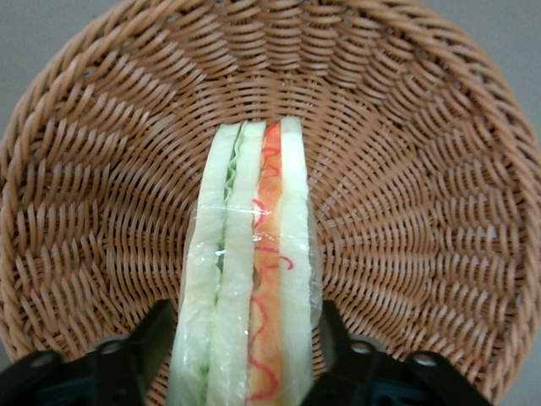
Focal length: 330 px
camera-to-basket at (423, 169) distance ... 21.1 cm
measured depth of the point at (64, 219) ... 18.8 cm
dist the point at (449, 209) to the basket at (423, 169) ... 3.0 cm
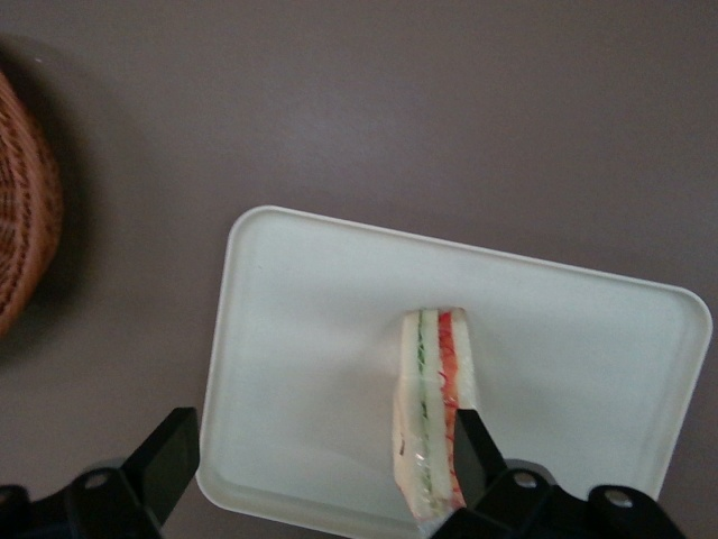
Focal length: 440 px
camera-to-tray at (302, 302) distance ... 35.5 cm
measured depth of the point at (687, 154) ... 32.1 cm
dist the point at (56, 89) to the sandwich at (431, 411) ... 38.0 cm
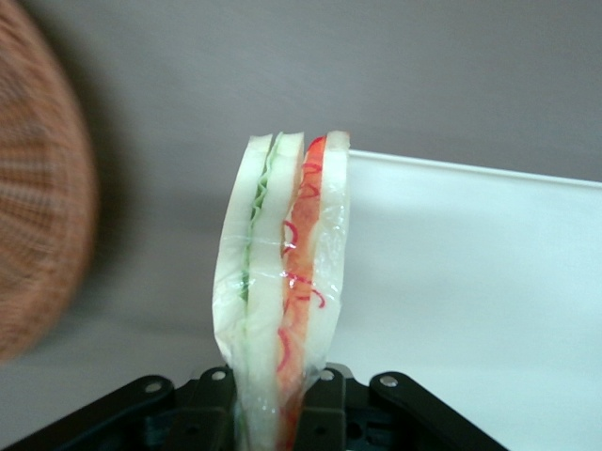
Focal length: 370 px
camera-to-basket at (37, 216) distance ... 26.7 cm
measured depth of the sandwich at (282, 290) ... 12.5 cm
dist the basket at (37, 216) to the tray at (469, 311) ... 34.1 cm
